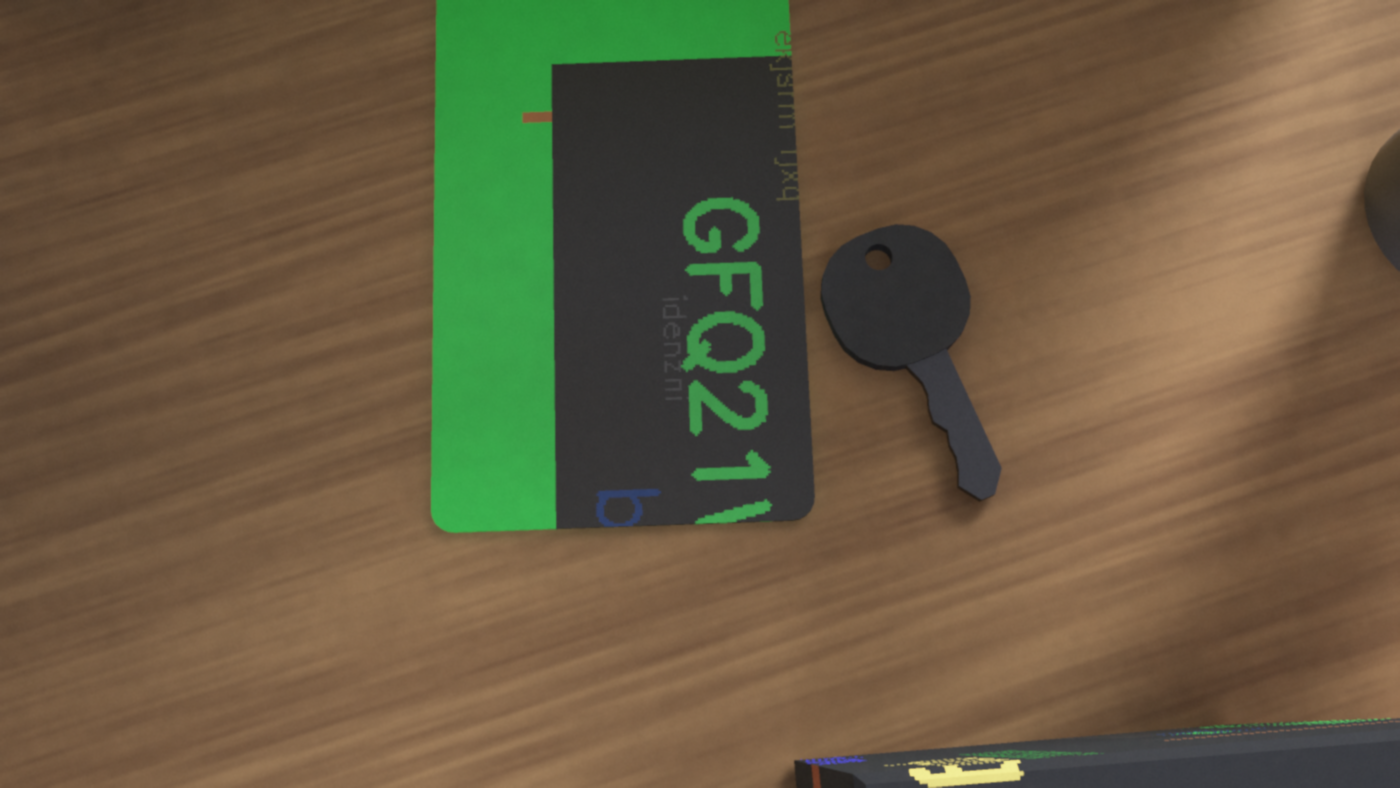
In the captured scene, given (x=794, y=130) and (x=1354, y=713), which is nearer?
(x=1354, y=713)

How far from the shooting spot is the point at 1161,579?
0.20m

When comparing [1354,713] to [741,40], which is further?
[741,40]

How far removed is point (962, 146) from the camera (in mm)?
215

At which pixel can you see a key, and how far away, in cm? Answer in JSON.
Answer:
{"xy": [912, 332], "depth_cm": 20.5}

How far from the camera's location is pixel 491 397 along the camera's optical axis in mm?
206

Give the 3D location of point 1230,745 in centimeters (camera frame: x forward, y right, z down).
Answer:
(10.8, 4.0, 2.6)

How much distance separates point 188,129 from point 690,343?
8.3 centimetres

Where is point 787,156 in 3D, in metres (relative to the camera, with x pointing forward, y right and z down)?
(0.214, 0.013, -0.035)

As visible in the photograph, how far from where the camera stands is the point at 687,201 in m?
0.21

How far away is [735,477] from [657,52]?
6.7cm

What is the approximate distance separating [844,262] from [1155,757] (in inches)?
4.39

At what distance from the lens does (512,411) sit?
20.5 cm

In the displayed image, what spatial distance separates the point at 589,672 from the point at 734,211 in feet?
0.23

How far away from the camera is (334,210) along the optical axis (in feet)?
0.70

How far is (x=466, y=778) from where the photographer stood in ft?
0.64

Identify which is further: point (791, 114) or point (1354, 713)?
point (791, 114)

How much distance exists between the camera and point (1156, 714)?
195mm
